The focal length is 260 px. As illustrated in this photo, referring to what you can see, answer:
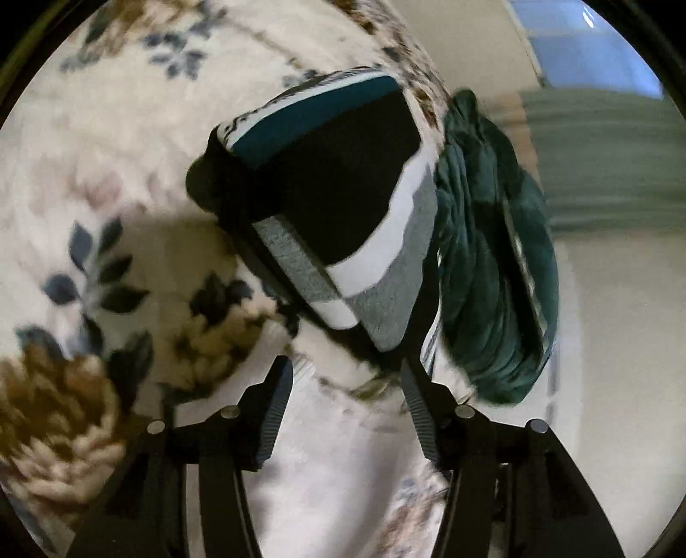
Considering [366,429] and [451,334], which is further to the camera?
[451,334]

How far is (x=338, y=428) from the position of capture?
24.2 cm

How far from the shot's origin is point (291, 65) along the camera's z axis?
7.94 inches

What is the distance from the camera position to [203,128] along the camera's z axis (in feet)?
0.46

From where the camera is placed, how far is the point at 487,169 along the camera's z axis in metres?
0.54

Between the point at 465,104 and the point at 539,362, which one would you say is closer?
the point at 539,362

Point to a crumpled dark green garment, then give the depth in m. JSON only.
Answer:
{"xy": [493, 266], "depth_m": 0.454}

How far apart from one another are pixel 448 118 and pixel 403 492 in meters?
0.97

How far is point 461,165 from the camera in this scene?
1.760 feet

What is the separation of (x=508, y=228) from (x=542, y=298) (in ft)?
0.53

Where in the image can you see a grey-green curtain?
(600, 163)

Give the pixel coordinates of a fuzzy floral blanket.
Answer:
[107,172]

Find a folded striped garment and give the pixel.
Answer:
(339, 189)

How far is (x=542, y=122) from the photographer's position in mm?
764

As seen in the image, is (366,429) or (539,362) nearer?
(366,429)

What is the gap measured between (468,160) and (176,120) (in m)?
0.64

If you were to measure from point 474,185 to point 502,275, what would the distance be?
221 mm

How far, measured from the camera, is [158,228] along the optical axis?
123 millimetres

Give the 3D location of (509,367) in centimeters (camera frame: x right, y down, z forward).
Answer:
(36.4, 17.0, 48.4)

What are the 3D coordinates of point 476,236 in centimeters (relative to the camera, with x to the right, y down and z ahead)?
(26.1, -10.6, 46.8)

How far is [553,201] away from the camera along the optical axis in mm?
1040
